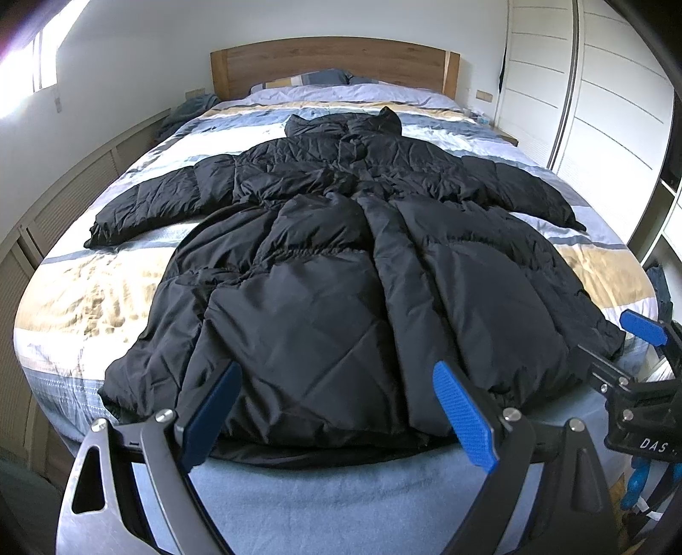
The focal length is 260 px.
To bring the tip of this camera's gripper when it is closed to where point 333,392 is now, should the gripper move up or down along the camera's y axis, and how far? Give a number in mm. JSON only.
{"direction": "down", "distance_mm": 28}

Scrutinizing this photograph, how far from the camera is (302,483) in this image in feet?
0.448

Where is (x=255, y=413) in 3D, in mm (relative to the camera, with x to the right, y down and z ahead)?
(-50, 76, 140)

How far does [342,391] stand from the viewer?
0.496ft

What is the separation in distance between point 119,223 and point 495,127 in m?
2.647

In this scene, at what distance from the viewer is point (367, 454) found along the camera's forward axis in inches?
5.77

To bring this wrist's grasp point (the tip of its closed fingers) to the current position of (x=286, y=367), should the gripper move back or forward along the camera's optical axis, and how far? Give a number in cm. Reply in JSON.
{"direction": "forward", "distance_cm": 3.3}

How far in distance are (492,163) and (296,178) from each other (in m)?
0.494

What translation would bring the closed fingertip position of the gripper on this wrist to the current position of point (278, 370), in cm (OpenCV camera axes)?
(-3.9, 1.9, 3.3)

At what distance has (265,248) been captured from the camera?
261 millimetres

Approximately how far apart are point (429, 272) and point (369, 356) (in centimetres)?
10.2

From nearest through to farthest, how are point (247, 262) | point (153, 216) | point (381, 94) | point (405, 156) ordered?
point (247, 262)
point (153, 216)
point (405, 156)
point (381, 94)

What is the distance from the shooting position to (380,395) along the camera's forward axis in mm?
153

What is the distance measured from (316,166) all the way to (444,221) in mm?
288

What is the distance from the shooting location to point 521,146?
148.7cm

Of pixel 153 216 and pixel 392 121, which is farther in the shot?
pixel 392 121

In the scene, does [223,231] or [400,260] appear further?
[223,231]

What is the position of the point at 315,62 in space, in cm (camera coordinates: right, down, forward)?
(-16.3, -158.2, 132.9)

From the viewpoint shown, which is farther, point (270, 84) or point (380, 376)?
point (270, 84)

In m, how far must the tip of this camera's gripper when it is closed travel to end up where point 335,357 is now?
0.036

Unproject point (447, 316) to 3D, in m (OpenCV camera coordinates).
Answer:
(0.086, 0.023, 0.195)

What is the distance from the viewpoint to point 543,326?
0.178m

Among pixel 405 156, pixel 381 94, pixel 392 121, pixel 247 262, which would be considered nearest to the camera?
pixel 247 262

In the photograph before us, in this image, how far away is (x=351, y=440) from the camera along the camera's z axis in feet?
0.452

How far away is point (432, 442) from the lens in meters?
0.152

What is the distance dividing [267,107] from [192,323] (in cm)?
146.1

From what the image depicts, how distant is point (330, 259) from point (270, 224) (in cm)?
10.7
